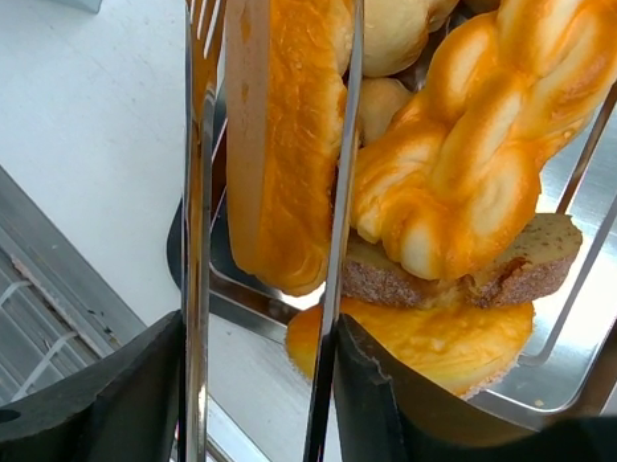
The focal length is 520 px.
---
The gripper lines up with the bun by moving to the right.
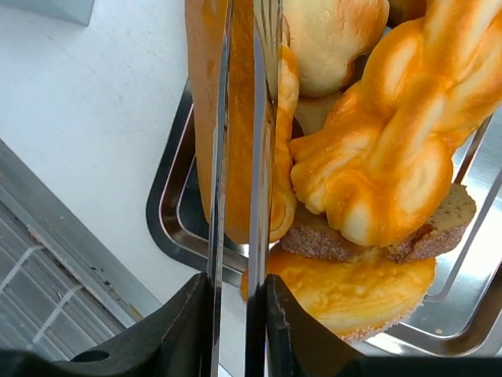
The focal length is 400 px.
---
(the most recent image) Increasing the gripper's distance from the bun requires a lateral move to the left.
